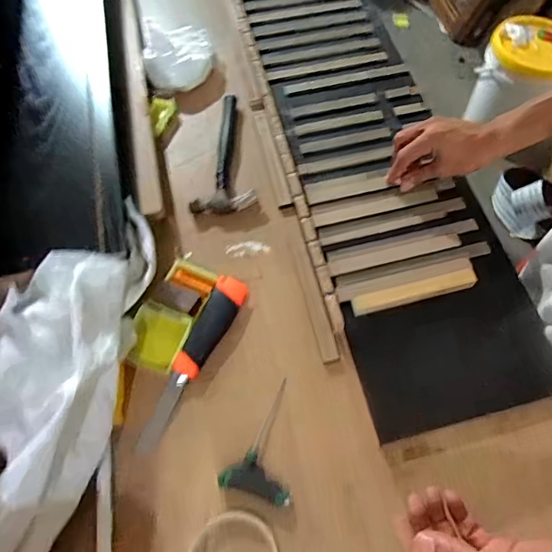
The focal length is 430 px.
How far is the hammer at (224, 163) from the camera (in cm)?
62.7
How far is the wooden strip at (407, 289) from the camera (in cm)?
51.4
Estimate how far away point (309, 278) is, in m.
0.522
